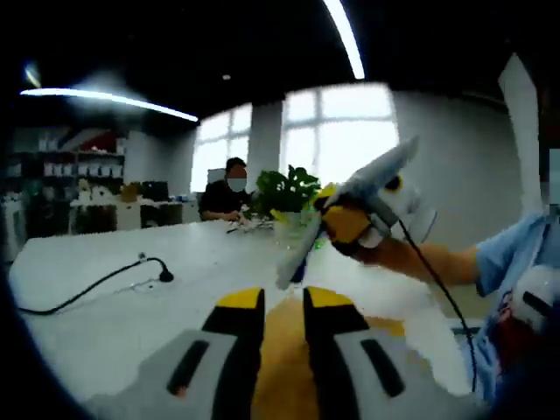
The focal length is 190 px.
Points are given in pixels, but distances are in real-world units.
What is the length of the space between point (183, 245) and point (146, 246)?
14.6 centimetres

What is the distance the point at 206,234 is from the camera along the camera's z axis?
80.0cm

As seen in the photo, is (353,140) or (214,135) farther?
(214,135)

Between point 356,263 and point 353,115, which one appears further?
point 353,115

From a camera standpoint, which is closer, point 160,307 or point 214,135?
point 160,307

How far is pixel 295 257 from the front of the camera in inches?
4.84

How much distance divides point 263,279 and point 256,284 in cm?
3.7

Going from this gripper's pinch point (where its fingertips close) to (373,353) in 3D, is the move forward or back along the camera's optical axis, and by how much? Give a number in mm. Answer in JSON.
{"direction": "back", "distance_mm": 83}

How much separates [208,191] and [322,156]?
1.698 m

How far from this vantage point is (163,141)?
160.04 inches

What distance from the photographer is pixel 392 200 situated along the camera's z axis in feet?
0.619

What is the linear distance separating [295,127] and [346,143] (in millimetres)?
861

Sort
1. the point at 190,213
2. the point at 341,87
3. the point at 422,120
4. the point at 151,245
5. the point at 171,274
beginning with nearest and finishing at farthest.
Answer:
the point at 171,274 < the point at 151,245 < the point at 422,120 < the point at 341,87 < the point at 190,213

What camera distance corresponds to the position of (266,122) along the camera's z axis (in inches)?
114.40

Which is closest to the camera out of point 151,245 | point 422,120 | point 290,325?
point 290,325

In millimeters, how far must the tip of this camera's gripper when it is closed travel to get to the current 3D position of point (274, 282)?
319

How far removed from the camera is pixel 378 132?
6.962 feet

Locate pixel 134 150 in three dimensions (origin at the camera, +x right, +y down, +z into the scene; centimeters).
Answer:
(-382.8, -145.9, 329.1)

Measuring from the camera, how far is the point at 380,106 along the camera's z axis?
6.738 ft

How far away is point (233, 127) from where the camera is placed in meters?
3.274

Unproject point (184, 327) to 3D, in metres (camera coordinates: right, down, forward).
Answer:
(-0.152, 0.179, 0.201)

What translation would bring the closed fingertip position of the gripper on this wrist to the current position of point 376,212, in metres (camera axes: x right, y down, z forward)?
(0.108, -0.046, 0.068)

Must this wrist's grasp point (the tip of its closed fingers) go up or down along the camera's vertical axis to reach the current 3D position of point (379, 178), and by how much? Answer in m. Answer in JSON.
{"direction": "up", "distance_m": 0.071}

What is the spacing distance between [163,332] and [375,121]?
9.171 ft

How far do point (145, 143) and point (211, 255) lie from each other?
4.982 m

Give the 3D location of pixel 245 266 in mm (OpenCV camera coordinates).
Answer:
(-113, 165, 493)

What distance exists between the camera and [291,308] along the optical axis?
26.3cm
